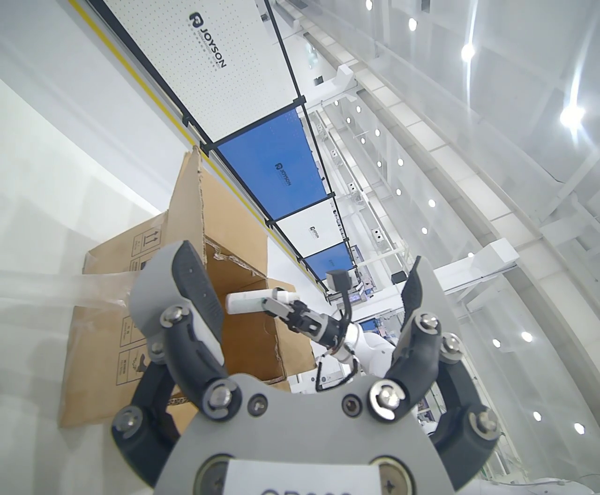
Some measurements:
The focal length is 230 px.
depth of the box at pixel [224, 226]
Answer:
42 cm
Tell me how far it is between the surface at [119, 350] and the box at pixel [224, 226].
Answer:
25 cm
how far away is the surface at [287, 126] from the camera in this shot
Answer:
240 cm
